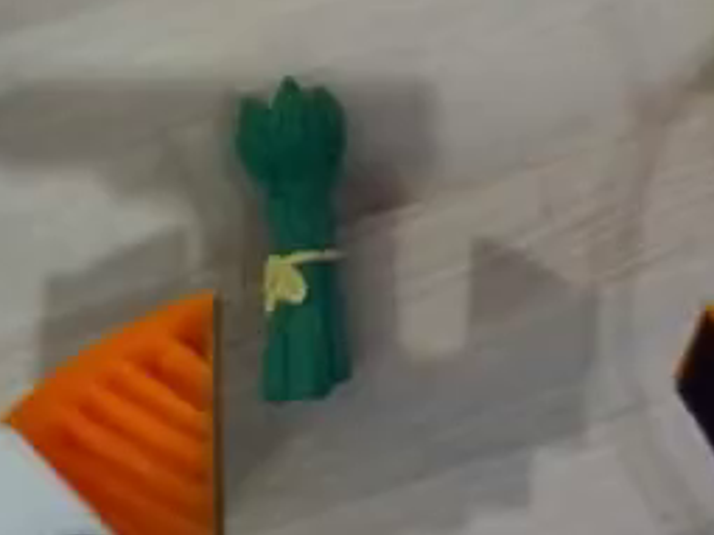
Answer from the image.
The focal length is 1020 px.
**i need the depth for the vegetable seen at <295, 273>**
32 cm

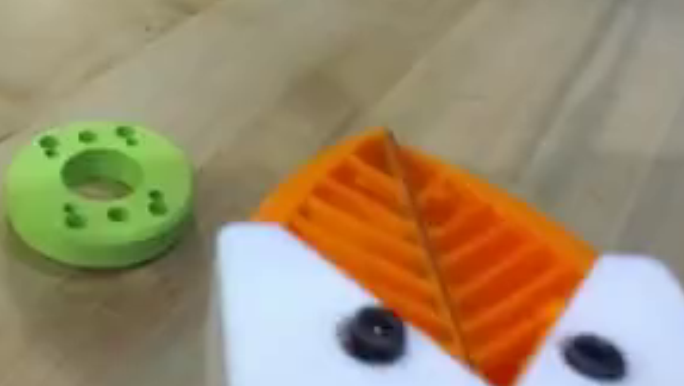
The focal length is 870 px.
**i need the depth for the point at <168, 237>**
38 cm

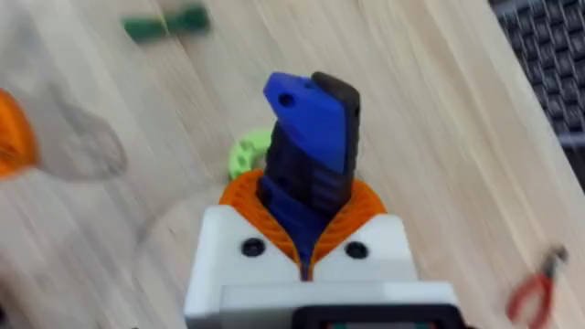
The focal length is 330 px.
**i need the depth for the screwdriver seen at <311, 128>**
16 cm

